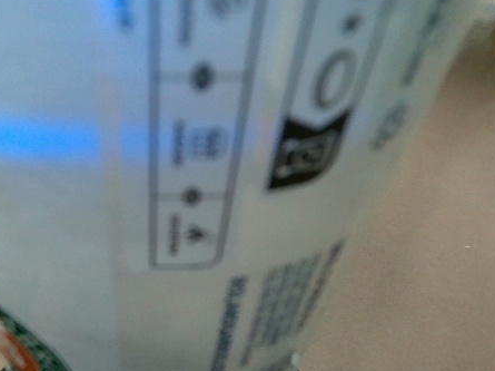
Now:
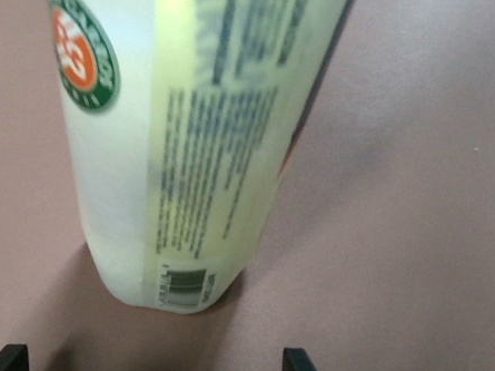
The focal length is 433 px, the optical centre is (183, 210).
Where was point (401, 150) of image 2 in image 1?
[384, 258]
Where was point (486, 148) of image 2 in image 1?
[480, 244]
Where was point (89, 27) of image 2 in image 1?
moved
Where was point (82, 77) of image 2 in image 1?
moved
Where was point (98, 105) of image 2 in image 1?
moved
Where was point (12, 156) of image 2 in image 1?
out of view
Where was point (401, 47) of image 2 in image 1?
hidden
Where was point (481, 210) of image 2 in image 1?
[487, 325]
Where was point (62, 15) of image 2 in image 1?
moved
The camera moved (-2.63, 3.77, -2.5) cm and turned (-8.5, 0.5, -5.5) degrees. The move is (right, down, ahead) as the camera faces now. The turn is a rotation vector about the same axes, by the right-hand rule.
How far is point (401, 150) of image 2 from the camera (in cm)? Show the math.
Match in image 1: (384, 258)
Lens distortion: small
With the camera's turn undone = (384, 258) rotated by (8.5, -0.5, 5.5) degrees = (375, 212)
Disparity in y = 212 − 150 = 62 px
Pixels from centre = 212 − 210 = 2 px
Depth = (focal length × move down − pixels from centre × move ahead) / disparity = (433 × 3.77 − 2 × (-2.5)) / 62 = (1632.41 − (-5)) / 62 = 1637.41 / 62 = 26.4 cm
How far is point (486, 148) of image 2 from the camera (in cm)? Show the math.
Match in image 1: (480, 244)
Lens distortion: small
With the camera's turn undone = (480, 244) rotated by (8.5, -0.5, 5.5) degrees = (471, 208)
Disparity in y = 208 − 148 = 60 px
Pixels from centre = 208 − 210 = -2 px
Depth = (focal length × move down − pixels from centre × move ahead) / disparity = (433 × 3.77 − (-2) × (-2.5)) / 60 = (1632.41 − 5) / 60 = 1627.41 / 60 = 27.1 cm
